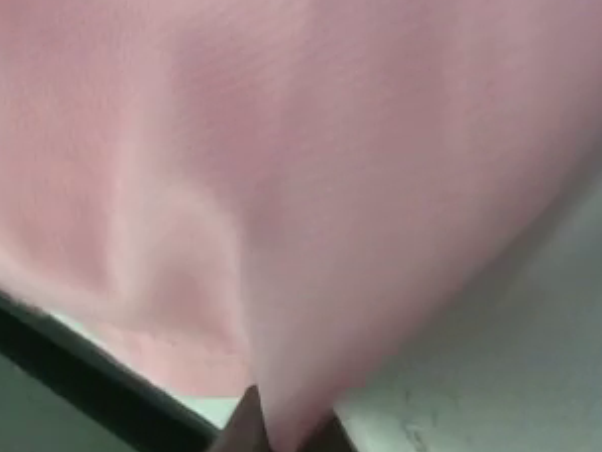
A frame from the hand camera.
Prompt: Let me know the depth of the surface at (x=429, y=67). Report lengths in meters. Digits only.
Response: 0.091

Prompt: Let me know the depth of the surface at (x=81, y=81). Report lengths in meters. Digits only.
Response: 0.119

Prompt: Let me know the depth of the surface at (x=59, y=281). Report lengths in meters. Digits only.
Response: 0.138

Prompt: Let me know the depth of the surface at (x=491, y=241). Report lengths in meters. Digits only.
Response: 0.102

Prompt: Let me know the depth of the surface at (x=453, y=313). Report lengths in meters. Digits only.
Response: 0.117

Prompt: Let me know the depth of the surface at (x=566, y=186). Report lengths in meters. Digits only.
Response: 0.094

